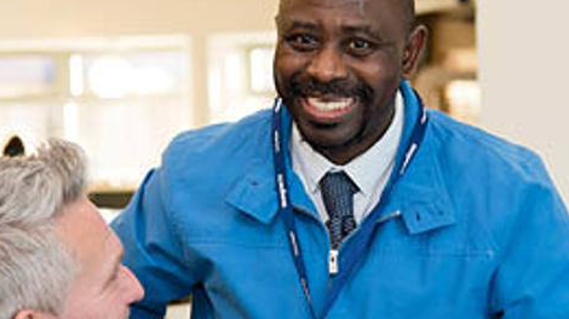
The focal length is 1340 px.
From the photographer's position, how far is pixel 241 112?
16270 mm

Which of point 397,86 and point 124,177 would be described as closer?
point 397,86

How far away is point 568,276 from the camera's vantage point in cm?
171

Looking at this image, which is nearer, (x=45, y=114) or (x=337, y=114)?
(x=337, y=114)

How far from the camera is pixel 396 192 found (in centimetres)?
175

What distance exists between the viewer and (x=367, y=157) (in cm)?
179

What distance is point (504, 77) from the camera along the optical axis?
3.61m

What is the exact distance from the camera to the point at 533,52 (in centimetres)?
351

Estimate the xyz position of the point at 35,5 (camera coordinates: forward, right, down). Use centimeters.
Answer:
(1607, -298, -185)

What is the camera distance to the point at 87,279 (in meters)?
1.65

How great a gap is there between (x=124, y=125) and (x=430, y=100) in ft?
38.4

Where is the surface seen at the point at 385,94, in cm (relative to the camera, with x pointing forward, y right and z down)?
(172, 13, -8)

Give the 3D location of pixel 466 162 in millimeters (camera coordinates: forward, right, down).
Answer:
(1793, 243, 4)

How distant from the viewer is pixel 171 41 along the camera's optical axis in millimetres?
16531

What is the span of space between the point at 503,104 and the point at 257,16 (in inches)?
496

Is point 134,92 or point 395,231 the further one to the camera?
point 134,92

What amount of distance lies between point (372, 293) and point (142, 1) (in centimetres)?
1469

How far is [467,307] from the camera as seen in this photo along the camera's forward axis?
68.2 inches

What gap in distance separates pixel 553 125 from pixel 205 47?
1285 centimetres

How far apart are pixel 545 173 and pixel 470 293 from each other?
0.20 m

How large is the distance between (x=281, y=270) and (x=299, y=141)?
0.60 feet
